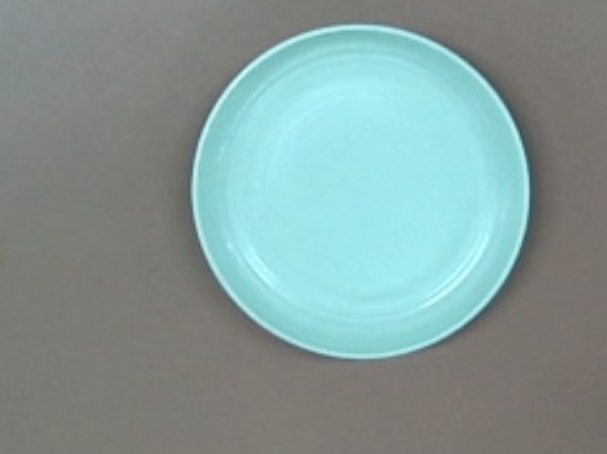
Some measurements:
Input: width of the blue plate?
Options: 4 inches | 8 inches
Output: 8 inches
